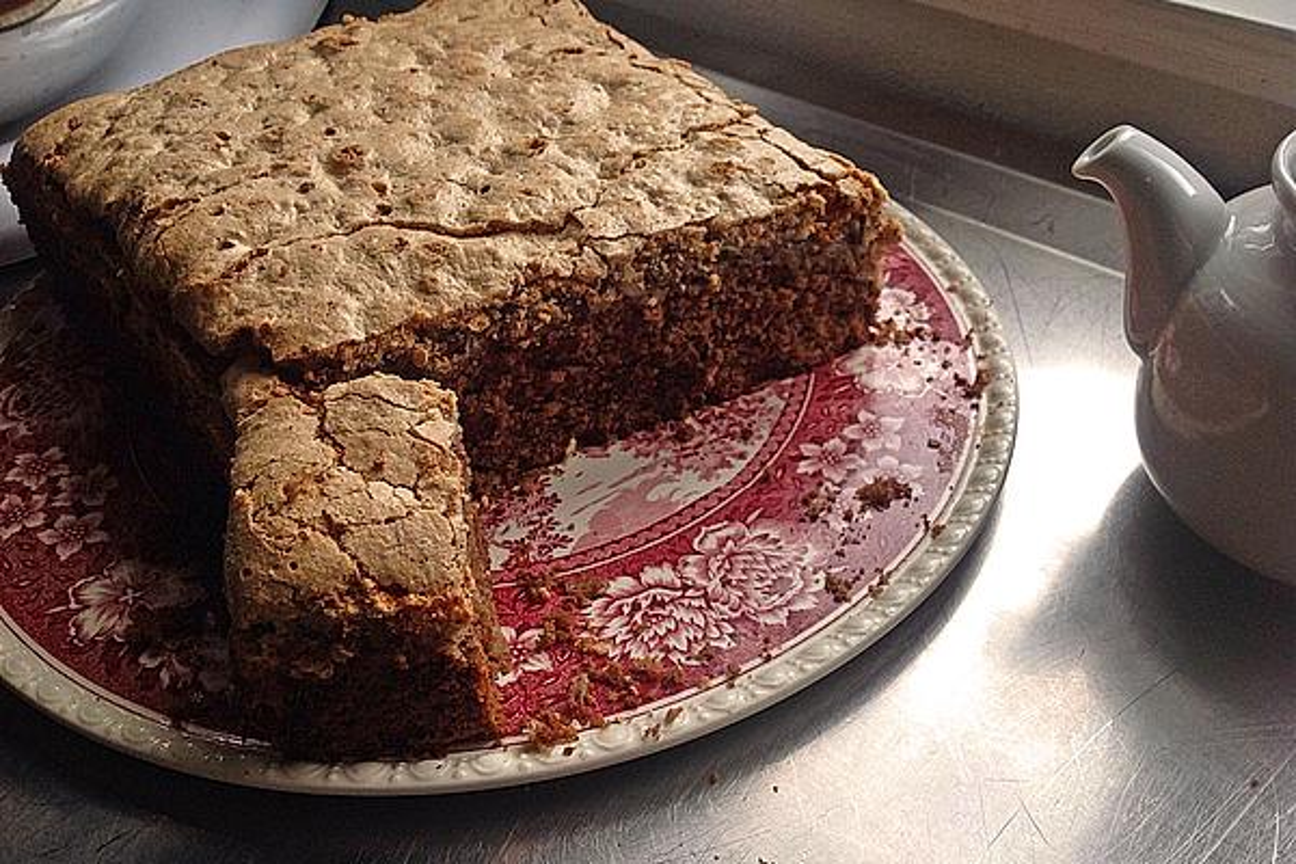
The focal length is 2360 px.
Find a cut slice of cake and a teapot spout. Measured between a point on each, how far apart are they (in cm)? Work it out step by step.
Cut slice of cake: at (359, 569), depth ~ 54.5 cm
Teapot spout: at (1154, 223), depth ~ 58.5 cm
Offset across the image ~ 21.0 cm
Depth offset = 58.5 - 54.5 = 4.0 cm
Total distance = sqrt(offset across the image**2 + depth offset**2) = sqrt(21.0**2 + 4.0**2) = 21.4 cm
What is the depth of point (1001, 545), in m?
0.632
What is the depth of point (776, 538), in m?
0.621
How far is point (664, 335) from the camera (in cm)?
66.7
